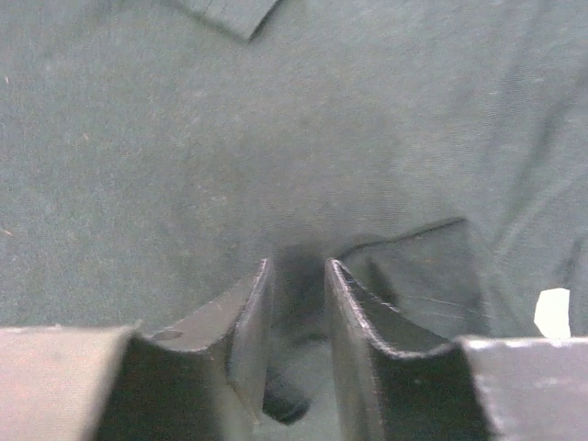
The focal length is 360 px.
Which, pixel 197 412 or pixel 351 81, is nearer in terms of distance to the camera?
pixel 197 412

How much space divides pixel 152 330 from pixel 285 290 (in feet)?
0.214

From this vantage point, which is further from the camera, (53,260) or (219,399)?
(53,260)

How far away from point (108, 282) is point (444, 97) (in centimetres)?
17.3

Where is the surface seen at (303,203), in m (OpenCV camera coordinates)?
(0.001, -0.010, 0.163)

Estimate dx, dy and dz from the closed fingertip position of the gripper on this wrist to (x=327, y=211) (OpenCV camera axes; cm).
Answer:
(1.3, -2.4, 1.5)

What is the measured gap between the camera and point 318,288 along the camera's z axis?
170 mm

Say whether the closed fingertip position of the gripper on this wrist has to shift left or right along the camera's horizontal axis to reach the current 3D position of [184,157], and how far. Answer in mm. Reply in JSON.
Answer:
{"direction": "left", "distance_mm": 50}

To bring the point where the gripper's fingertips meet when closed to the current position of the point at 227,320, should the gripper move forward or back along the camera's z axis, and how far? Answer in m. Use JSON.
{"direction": "back", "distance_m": 0.063}

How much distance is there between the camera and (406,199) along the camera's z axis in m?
0.165

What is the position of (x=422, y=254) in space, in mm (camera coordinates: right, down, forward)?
(57, 13, 170)

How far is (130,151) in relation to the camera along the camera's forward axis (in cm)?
15.6

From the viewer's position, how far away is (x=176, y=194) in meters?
0.160

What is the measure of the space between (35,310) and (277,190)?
12.5 cm

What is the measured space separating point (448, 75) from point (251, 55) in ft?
0.283

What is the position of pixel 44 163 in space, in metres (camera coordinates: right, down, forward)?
(-0.112, -0.027, 0.155)

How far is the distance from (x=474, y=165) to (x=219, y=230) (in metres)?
0.120

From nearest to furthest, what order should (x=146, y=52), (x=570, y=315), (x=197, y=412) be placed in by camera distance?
(x=197, y=412), (x=146, y=52), (x=570, y=315)

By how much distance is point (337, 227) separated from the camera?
0.166 metres

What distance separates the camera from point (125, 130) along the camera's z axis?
0.155 metres

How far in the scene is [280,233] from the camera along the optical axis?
0.541 feet

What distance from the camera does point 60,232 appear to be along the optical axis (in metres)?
0.160

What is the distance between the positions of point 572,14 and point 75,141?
223 mm

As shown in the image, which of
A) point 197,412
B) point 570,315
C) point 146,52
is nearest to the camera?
point 197,412

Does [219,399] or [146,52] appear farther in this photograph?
[146,52]

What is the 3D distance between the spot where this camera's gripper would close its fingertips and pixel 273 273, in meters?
0.019

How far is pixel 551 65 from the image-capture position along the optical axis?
0.521ft
